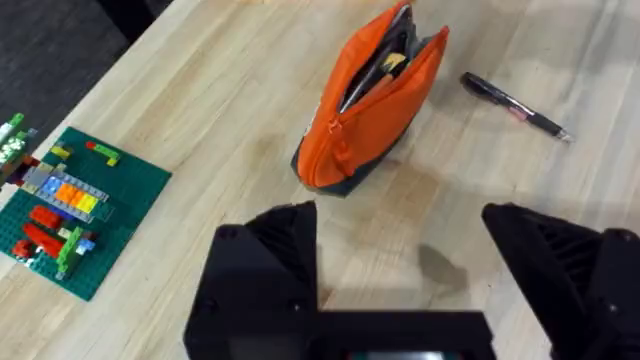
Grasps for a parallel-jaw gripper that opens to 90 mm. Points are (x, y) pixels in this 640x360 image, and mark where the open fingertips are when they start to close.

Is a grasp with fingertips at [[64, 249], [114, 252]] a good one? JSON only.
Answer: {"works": true}

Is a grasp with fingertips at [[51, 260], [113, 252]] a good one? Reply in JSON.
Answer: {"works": false, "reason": "blocked"}

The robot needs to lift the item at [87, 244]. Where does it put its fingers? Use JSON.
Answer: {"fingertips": [[52, 246], [121, 246]]}

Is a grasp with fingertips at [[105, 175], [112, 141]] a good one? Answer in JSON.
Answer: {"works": true}

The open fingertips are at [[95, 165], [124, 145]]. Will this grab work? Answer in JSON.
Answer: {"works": true}

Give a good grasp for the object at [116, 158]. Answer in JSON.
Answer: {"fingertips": [[96, 164], [117, 143]]}

